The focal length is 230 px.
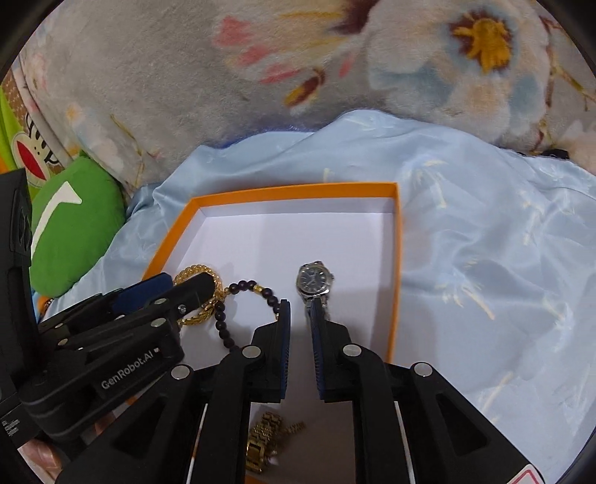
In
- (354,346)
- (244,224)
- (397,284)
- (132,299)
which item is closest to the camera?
(354,346)

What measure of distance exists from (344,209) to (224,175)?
12.8cm

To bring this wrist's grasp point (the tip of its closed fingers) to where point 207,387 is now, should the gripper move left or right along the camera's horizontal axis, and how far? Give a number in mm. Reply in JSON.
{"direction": "left", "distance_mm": 33}

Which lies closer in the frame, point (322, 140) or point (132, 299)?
point (132, 299)

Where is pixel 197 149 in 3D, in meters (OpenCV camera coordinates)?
(-0.140, -0.137, 0.271)

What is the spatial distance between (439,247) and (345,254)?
0.071 metres

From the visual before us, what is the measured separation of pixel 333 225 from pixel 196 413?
160 millimetres

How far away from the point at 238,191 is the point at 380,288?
149 millimetres

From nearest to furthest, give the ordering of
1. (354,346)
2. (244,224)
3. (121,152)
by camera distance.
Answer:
(354,346), (244,224), (121,152)

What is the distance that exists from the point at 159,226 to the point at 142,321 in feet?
0.758

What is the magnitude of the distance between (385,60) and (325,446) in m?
0.300

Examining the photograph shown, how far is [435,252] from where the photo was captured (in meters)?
0.144

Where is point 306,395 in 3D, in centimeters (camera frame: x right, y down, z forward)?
(0.4, 8.6, 11.7)

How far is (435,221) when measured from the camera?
5.82 inches

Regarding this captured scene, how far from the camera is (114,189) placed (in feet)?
1.172

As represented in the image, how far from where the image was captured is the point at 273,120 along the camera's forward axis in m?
0.237

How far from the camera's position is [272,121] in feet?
0.784

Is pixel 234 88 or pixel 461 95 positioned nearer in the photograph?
pixel 461 95

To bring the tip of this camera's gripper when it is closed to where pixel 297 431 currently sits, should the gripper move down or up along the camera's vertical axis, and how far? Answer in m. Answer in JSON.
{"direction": "down", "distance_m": 0.069}

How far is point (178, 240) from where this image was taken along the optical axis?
0.215 metres

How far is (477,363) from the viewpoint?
9.8 centimetres

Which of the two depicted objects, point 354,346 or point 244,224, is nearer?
point 354,346

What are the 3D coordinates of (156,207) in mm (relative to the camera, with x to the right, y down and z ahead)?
(-224, -66, 307)

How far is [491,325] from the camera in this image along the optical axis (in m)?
0.106

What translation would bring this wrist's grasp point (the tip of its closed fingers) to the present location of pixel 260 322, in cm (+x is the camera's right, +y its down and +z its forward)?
(-2.8, 1.4, 2.5)

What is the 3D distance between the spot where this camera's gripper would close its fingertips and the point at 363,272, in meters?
0.053

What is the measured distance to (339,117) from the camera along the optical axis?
0.197m
